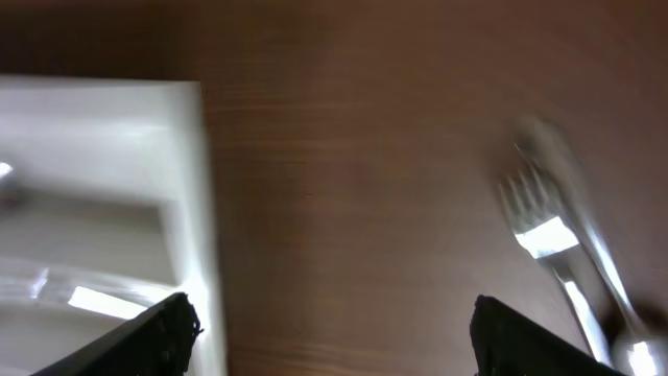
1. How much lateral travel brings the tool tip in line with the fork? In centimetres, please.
right: 10.8 cm
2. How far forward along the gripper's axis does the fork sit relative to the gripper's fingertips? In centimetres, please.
about 9.5 cm
